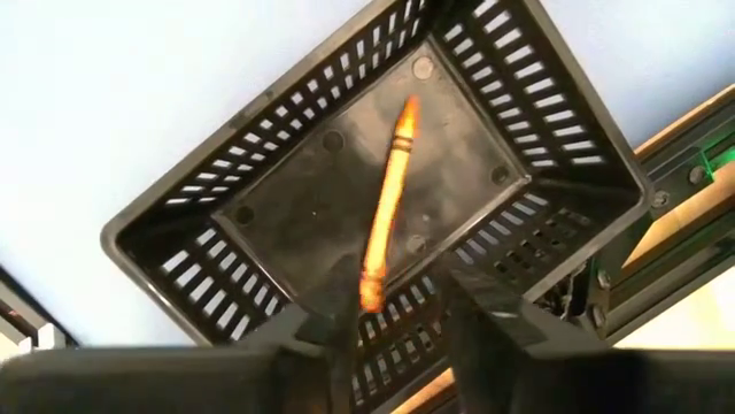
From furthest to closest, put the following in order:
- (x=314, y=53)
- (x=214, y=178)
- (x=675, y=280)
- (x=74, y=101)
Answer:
(x=675, y=280)
(x=74, y=101)
(x=214, y=178)
(x=314, y=53)

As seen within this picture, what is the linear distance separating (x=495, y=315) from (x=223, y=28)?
0.153 metres

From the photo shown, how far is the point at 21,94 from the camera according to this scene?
0.501ft

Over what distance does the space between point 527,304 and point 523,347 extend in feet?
0.037

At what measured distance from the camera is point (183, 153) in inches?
6.51

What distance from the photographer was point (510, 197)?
0.179 metres

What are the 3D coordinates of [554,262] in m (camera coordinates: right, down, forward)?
(0.069, 0.021, 0.136)

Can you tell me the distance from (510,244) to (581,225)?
0.028 m

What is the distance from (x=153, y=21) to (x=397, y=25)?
4.00 inches

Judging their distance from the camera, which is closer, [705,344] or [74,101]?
[74,101]

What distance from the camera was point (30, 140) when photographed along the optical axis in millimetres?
157

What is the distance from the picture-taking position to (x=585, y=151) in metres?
0.139

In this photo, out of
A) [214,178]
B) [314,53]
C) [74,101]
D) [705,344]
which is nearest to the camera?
[314,53]

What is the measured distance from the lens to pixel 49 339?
171 millimetres

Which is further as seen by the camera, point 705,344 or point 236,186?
point 705,344

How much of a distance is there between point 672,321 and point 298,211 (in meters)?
0.220

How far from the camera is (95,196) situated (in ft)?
0.543

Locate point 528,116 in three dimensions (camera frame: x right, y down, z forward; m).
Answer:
(0.066, -0.036, 0.151)

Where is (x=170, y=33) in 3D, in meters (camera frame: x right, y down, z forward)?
(-0.081, -0.071, 0.154)

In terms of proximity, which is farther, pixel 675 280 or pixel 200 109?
pixel 675 280

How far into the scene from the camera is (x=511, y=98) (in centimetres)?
15.1

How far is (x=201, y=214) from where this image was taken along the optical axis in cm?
15.6

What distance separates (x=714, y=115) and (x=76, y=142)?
295mm
